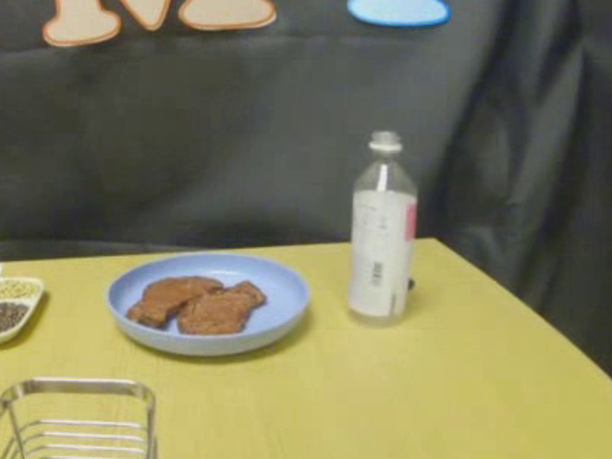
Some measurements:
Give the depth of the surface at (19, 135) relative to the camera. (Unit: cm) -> Estimated at 66.3 centimeters.
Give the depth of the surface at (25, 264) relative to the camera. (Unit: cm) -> Estimated at 58.5 centimeters.
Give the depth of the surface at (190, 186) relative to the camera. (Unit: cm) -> Estimated at 74.9 centimeters.
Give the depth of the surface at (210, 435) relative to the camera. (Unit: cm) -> Estimated at 32.7 centimeters.
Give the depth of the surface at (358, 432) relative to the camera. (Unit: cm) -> Estimated at 34.3 centimeters.
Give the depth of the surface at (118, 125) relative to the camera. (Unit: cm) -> Estimated at 69.7 centimeters.
